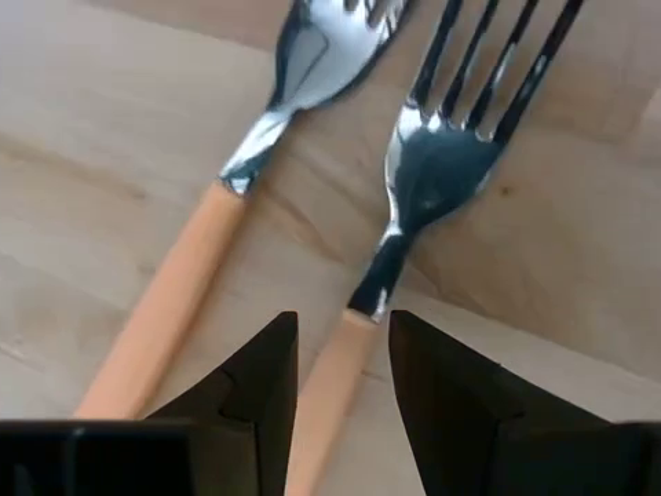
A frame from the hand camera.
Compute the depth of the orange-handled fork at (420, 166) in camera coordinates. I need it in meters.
Looks like 0.101 metres.
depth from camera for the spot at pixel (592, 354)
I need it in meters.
Approximately 0.103 metres.
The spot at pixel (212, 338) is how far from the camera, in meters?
0.134 metres, roughly.
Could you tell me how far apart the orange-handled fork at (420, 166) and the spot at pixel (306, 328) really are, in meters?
My estimate is 0.054 metres.
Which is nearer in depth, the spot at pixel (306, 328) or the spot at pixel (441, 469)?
The closer one is the spot at pixel (441, 469).
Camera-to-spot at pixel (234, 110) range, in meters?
Somewhere near 0.111 metres.
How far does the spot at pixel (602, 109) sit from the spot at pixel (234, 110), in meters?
Around 0.080 metres, point to point.
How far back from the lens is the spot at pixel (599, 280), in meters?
Around 0.098 metres.
